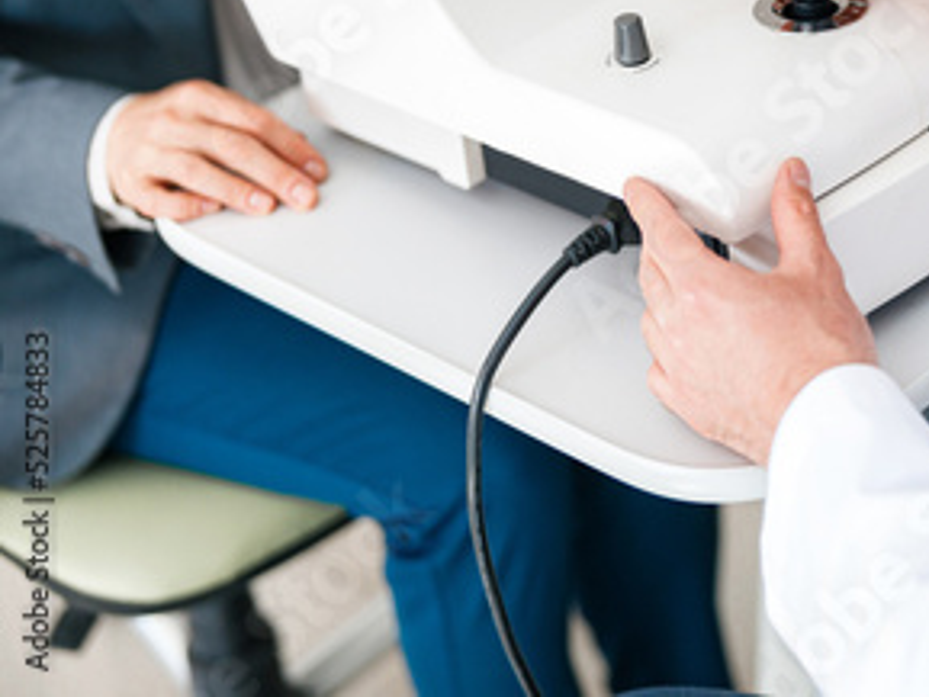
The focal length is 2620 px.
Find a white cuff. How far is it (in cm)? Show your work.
Pixel: (104, 178)
Edges: (107, 110), (117, 229)
Apparent size = √((117 - 107)² + (229 - 110)²) = 119 px
Physical size ≈ 7.4 cm
Distance from the camera = focal length · physical size / apparent size = 2620 · 7.4 / 119 = 162.9 cm
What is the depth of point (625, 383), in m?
1.423
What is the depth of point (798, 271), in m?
1.367
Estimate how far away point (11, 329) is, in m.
1.674
